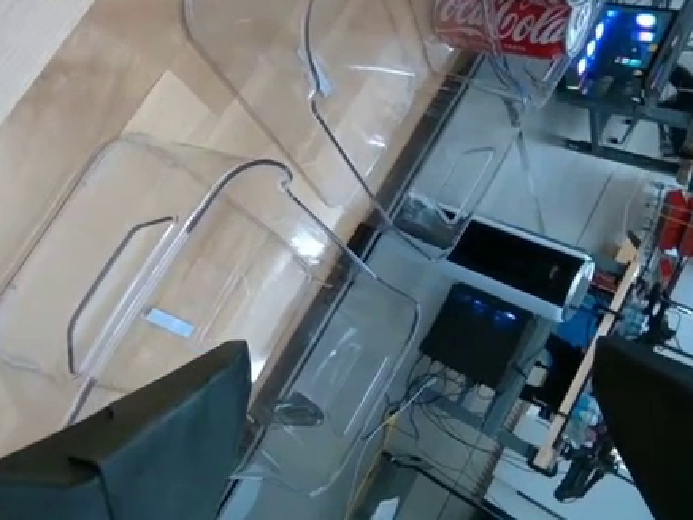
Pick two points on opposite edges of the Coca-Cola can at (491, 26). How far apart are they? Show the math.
Actual size: about 12.8 cm
Edges: (433, 26), (589, 26)
Size in pixels = 589 - 433 = 156 px
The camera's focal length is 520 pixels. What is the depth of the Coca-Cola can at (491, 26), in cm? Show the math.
Distance from the camera = focal length * actual size / size in pixels = 520 * 12.8 / 156 = 42.7 cm
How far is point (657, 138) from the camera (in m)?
3.288
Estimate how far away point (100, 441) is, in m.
0.064
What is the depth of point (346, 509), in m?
3.017
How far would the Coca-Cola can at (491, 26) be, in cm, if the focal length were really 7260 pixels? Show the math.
Distance from the camera = focal length * actual size / size in pixels = 7260 * 12.8 / 156 = 595.7 cm
